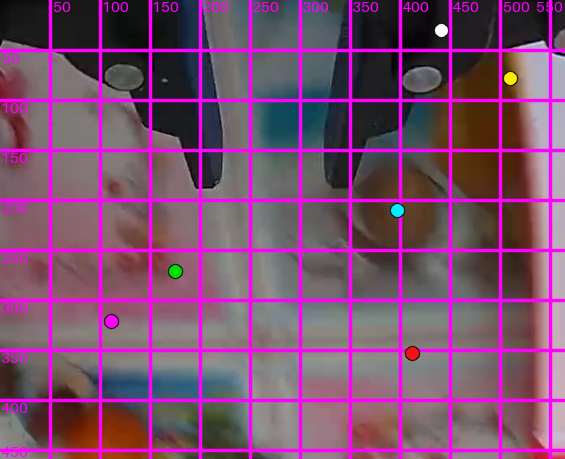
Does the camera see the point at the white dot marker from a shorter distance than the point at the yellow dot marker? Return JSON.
{"answer": true}
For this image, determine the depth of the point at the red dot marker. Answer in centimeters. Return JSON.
{"answer_cm": 15.4}
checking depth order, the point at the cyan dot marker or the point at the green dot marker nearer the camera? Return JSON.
{"answer": "point at the cyan dot marker"}
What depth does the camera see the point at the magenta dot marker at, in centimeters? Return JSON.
{"answer_cm": 18.2}
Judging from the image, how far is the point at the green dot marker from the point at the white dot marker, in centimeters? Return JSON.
{"answer_cm": 12.7}
